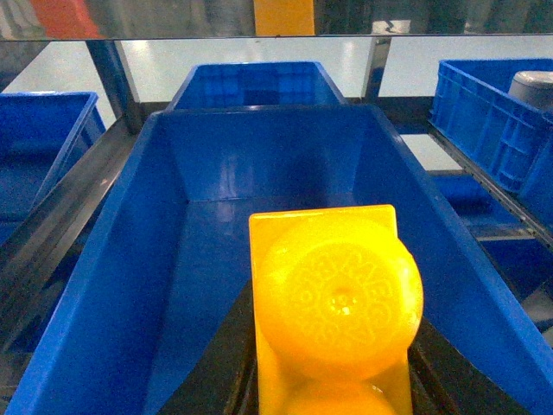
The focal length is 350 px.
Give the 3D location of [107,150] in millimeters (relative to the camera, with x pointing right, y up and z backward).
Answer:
(-415, 151, -803)

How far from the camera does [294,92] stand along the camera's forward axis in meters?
0.934

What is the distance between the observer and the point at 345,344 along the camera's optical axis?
6.2 cm

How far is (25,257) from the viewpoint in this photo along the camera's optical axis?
1.745ft

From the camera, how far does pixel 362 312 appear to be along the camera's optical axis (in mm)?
62

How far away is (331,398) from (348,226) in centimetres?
3.3

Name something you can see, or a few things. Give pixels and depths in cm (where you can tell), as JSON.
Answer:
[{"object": "blue bin", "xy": [130, 286]}, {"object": "yellow brick", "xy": [333, 303], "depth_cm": 6.2}]

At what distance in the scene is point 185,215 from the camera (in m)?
0.612

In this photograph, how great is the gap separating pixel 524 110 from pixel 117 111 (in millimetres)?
915

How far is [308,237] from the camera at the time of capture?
0.068 m

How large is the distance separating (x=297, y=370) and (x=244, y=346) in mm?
11

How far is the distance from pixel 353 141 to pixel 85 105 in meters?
0.784

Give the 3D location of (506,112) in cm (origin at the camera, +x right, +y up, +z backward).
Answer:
(42.6, 19.7, -66.3)

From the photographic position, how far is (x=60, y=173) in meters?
0.813

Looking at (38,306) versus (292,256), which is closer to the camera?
(292,256)

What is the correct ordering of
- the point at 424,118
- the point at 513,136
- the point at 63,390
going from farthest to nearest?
1. the point at 424,118
2. the point at 513,136
3. the point at 63,390

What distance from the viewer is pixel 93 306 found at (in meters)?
0.287

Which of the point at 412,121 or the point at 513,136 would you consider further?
the point at 412,121
